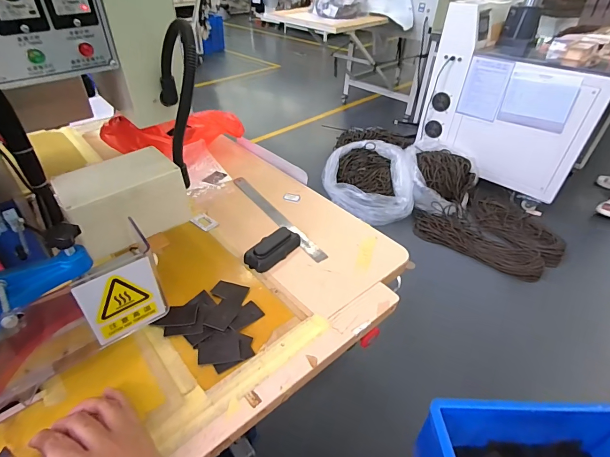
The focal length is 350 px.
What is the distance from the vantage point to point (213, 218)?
2.297 feet

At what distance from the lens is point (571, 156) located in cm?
185.1

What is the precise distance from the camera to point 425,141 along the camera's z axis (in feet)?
7.58

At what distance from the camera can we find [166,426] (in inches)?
15.42

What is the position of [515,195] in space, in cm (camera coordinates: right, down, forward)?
(124.6, -19.3, 217.2)

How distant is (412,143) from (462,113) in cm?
32.4

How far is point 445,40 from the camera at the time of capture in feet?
6.72

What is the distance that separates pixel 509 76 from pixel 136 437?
7.292 feet

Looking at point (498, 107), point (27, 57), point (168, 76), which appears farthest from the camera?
point (498, 107)

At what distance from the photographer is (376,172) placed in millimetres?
2096

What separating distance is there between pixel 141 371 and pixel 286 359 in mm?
188

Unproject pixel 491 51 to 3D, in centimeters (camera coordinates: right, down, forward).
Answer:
(99.3, -94.8, 194.7)

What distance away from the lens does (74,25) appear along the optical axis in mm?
448

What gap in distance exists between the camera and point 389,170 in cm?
209.3

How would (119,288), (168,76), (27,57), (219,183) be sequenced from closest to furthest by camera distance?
(119,288) → (27,57) → (168,76) → (219,183)

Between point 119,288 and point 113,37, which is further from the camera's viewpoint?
point 113,37

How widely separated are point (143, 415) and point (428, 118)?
2286 mm

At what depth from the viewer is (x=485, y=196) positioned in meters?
2.16

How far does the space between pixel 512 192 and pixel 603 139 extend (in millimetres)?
666

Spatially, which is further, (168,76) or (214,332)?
(168,76)

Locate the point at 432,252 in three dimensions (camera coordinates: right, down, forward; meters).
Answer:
(0.661, 0.126, 1.882)

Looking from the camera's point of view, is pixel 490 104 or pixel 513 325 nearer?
pixel 513 325

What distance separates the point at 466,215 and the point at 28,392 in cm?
206.6
